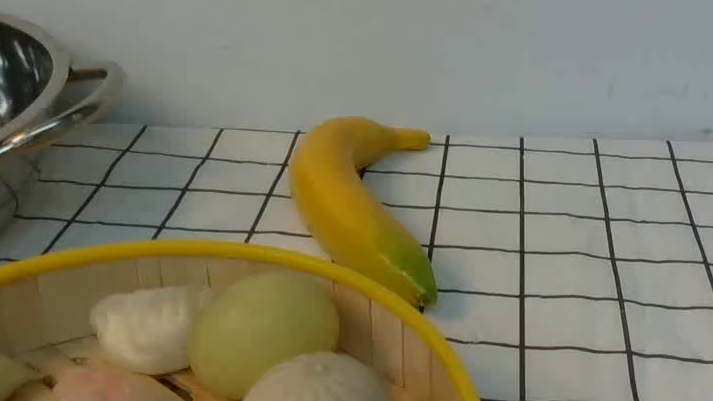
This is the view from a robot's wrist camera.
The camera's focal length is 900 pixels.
Depth ordering question: point (132, 321) in front of point (497, 107) relative to the camera? True or false? Answer: true
How far into the scene is the round yellow-rimmed bamboo steamer seen at (36, 299), counting from the camera? Answer: The depth is 364 mm.
Which one's further back, point (82, 61) or point (266, 214)? Answer: Point (82, 61) sits farther back.
What's the z-distance of point (322, 138) from the camera? Answer: About 512 mm.
Depth of point (231, 50) from the viewer? Answer: Roughly 583 mm from the viewpoint.
i need the depth for point (118, 104) Answer: Depth: 614 mm.
Please give distance of point (497, 107) from the round yellow-rimmed bamboo steamer seen at (36, 299). Answer: It's about 322 mm.
how far between point (231, 50) and point (118, 104) Answer: About 88 mm apart.
